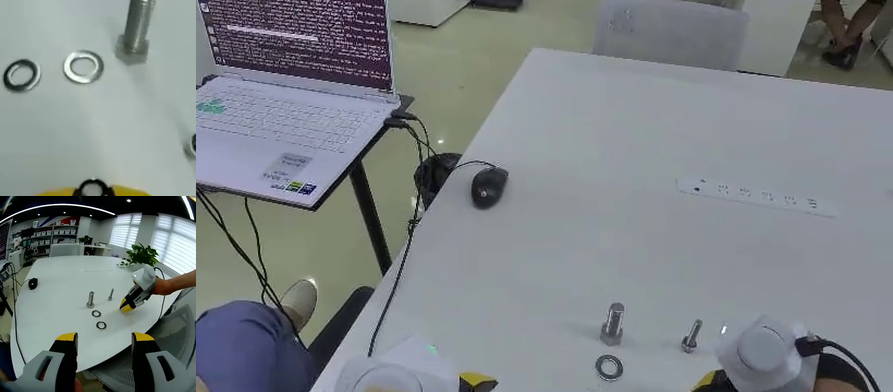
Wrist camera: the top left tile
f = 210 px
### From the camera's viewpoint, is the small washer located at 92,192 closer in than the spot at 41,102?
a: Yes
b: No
a: Yes

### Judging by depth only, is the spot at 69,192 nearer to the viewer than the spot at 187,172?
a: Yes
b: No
a: Yes

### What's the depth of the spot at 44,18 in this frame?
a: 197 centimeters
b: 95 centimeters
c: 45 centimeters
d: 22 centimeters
d: 22 centimeters

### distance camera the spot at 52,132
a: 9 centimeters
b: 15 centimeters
b: 15 centimeters

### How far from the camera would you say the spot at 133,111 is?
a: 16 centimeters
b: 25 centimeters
a: 16 centimeters

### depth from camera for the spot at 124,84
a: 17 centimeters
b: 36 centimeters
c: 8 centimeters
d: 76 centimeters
a: 17 centimeters

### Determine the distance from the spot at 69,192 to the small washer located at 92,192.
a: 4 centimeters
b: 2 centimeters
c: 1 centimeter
a: 4 centimeters

